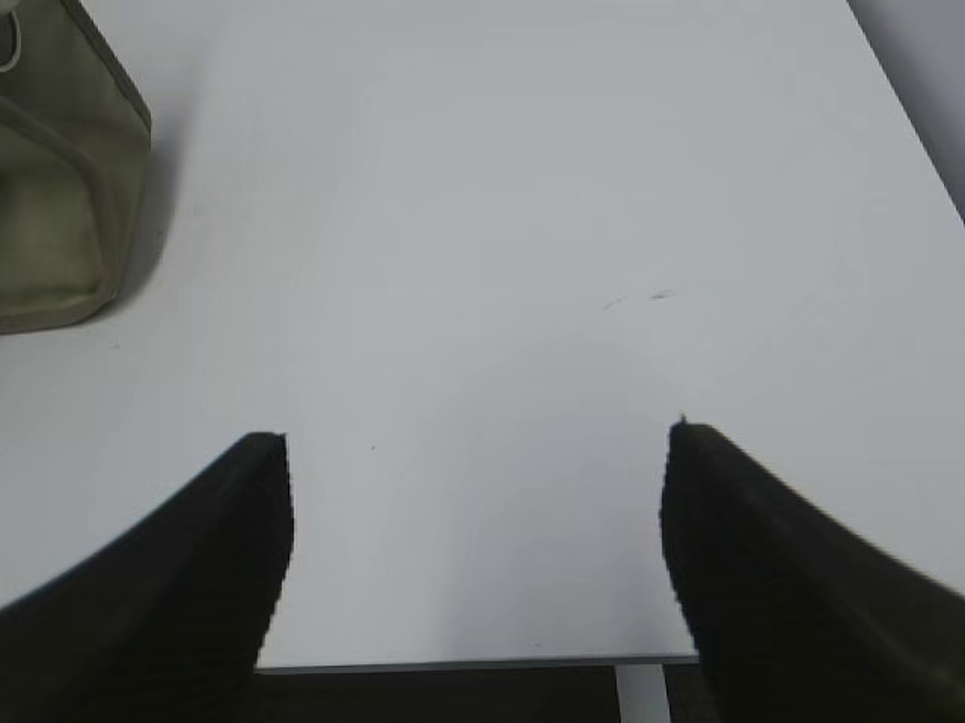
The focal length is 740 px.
How should I move, left or right, to get my gripper in line with the bag at x=61, y=196? left
how far is the bag at x=61, y=196 in front of gripper along the direction its pointing
Use mm. Number only. 282
